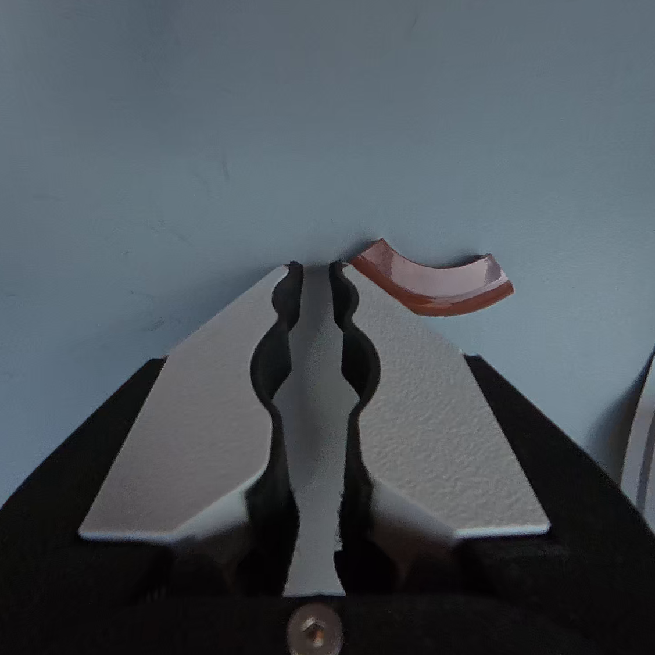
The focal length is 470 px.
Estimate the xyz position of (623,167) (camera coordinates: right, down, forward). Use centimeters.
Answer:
(9.7, -5.3, 15.1)

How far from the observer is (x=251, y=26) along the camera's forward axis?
152 mm

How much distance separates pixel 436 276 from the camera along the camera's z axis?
0.504 feet

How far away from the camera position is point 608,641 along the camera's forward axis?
5.5cm

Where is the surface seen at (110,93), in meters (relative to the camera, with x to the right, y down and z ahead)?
(-0.074, -0.081, 0.156)

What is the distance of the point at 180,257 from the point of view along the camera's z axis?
0.526 feet

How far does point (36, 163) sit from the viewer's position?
0.523 feet

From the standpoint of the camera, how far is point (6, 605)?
57 millimetres

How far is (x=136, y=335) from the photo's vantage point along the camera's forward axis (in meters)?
0.163

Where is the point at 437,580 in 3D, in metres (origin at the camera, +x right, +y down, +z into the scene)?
(0.014, 0.031, 0.060)

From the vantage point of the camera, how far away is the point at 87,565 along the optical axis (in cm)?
6.2

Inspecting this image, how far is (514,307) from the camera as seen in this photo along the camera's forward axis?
0.157m
